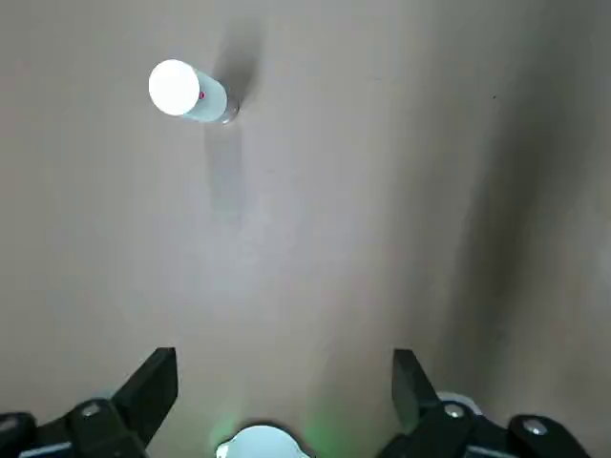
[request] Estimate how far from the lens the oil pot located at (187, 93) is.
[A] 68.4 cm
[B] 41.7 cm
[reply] B
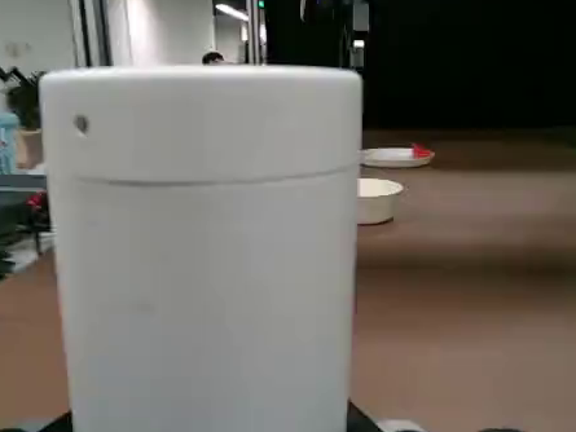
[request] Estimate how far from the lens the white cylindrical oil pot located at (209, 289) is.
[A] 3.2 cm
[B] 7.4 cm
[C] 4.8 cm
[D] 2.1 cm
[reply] B
